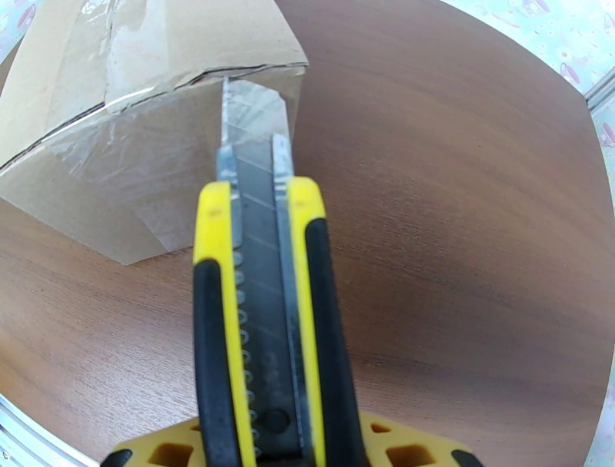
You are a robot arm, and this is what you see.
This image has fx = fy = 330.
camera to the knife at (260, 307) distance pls Approximately 2.7 inches.
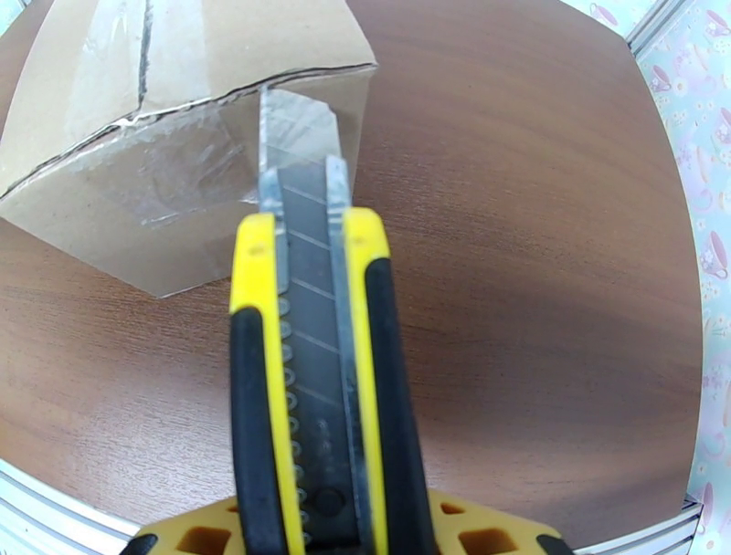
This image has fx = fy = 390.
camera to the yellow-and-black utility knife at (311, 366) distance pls Approximately 2.8 inches.
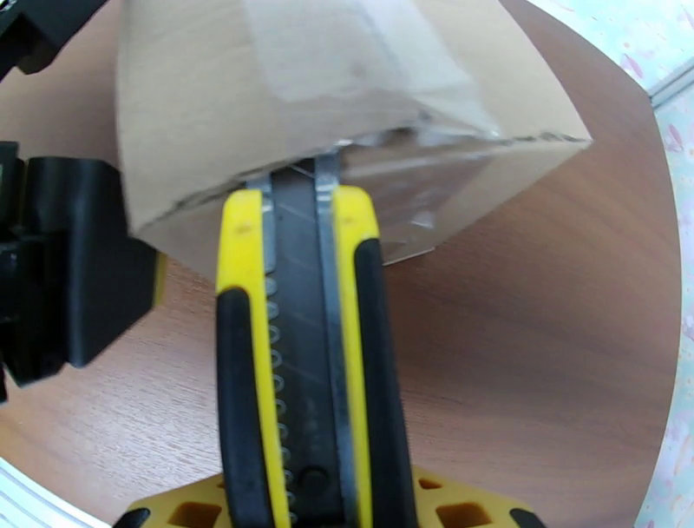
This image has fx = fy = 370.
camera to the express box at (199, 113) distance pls Approximately 2.7 inches.
